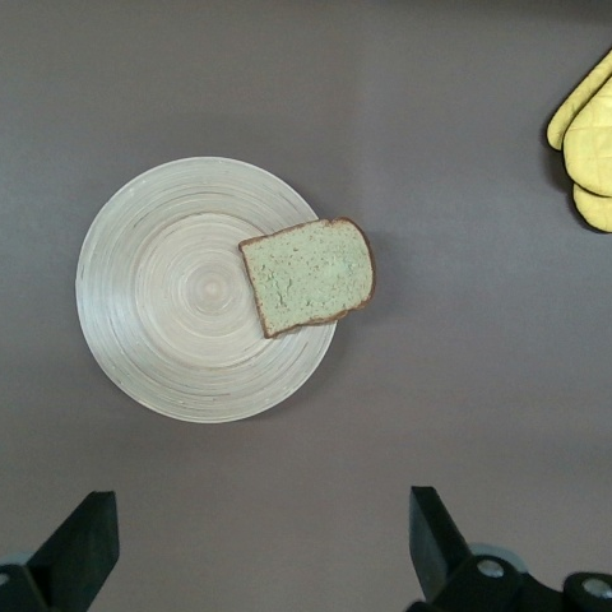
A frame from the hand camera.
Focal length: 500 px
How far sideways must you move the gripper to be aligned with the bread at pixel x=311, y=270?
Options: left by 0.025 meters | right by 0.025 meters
right by 0.025 meters
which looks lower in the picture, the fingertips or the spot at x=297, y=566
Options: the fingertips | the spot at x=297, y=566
the spot at x=297, y=566
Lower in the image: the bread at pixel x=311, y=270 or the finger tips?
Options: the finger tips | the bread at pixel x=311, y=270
the finger tips
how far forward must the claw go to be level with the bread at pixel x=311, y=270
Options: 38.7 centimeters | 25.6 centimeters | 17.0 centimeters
38.7 centimeters
